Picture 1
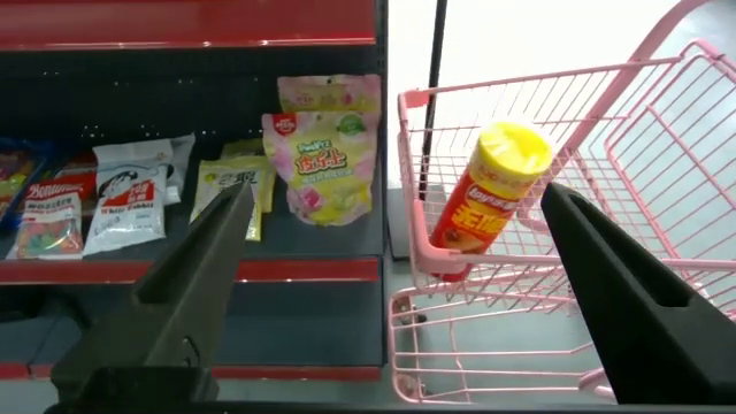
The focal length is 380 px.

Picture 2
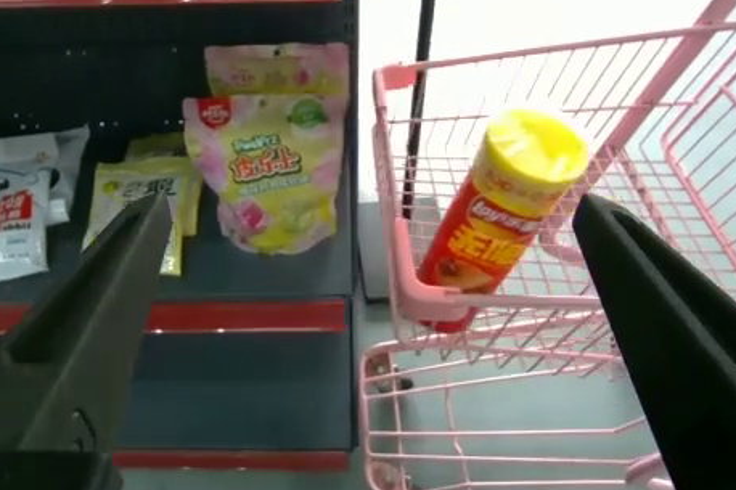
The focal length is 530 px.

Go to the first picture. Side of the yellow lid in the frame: right.
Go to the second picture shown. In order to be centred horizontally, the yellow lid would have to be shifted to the left.
